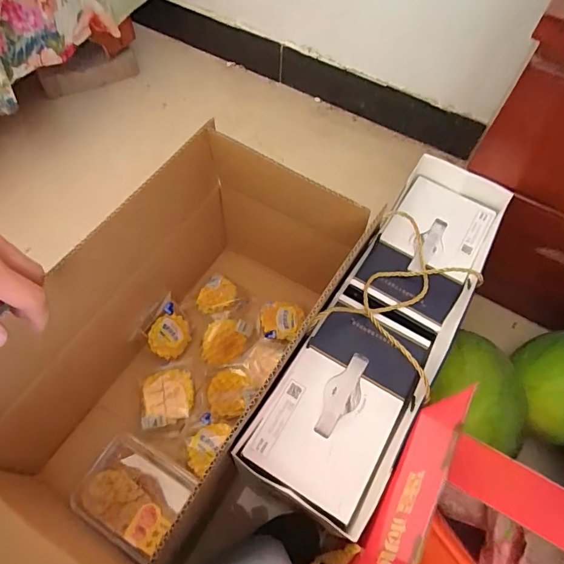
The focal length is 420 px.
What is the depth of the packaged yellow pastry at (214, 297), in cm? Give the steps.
Edge pixels: (201, 311), (231, 281)
True size ≈ 7.7 cm
Size in the image = sqrt((231 - 201)^2 + (311 - 281)^2) = 42 px
Distance = focal length * true size / size in the image = 420 * 7.7 / 42 = 77.0 cm
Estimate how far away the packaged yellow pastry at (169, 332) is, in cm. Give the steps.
Edge pixels: (151, 310), (182, 354)
True size ≈ 9.1 cm
Size in the image = sqrt((182 - 151)^2 + (354 - 310)^2) = 54 px
Distance = focal length * true size / size in the image = 420 * 9.1 / 54 = 70.8 cm
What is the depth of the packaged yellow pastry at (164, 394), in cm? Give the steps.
Edge pixels: (166, 368), (166, 426)
True size ≈ 9.4 cm
Size in the image = 426 - 368 = 58 px
Distance = focal length * true size / size in the image = 420 * 9.4 / 58 = 68.1 cm
